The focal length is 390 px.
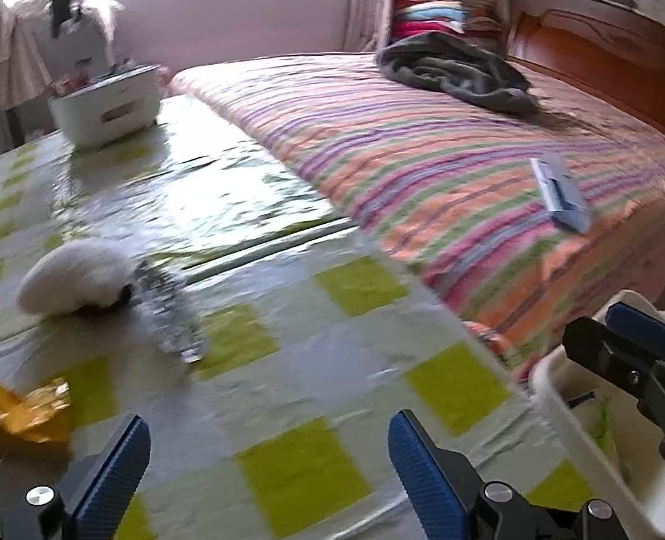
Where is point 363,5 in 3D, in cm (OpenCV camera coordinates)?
(31.4, -194.6, 236.0)

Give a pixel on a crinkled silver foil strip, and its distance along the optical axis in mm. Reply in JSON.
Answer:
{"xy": [169, 319], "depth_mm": 257}

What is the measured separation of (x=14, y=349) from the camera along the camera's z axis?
0.751 feet

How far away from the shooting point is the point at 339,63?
1147mm

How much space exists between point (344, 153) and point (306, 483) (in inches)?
17.02

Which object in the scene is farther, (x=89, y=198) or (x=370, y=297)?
(x=89, y=198)

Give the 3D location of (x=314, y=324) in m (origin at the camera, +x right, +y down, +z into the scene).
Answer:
(-0.012, 0.038, 0.268)

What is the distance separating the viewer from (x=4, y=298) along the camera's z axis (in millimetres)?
275

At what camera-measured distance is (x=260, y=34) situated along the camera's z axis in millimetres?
2309

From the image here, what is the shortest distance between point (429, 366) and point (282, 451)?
0.110m

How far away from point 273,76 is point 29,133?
1.456 m

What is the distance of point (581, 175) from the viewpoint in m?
0.537

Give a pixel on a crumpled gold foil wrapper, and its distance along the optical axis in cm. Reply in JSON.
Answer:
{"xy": [24, 413], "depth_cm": 15.7}

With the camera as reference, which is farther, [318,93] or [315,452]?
[318,93]

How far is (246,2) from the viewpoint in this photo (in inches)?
83.92

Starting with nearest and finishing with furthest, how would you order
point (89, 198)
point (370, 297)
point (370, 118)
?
point (370, 297) → point (89, 198) → point (370, 118)

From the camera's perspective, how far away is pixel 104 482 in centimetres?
6.9

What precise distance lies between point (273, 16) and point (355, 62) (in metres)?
1.608

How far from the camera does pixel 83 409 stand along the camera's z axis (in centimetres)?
19.7
